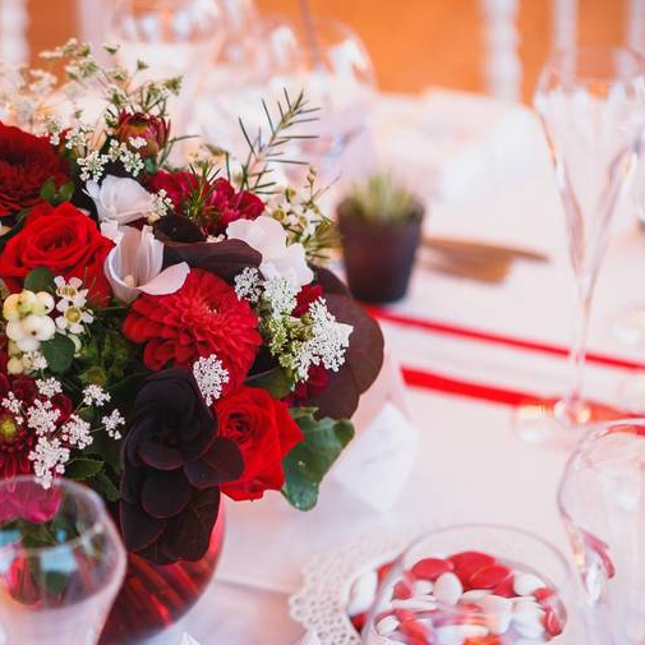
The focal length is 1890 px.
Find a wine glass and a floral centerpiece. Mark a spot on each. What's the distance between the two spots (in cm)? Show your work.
Wine glass: at (591, 189), depth ≈ 108.5 cm
Floral centerpiece: at (96, 318), depth ≈ 84.2 cm
Gap in the image plane ≈ 29.9 cm
Depth gap = 108.5 - 84.2 = 24.3 cm
Distance = √(gap in the image plane² + depth gap²) = √(29.9² + 24.3²) = 38.5 cm
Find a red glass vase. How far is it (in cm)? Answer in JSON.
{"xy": [159, 594], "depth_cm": 91.4}
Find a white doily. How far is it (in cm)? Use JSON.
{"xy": [345, 637], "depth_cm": 93.7}
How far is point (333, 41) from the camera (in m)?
1.289
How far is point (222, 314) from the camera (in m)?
0.827
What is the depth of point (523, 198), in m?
1.420
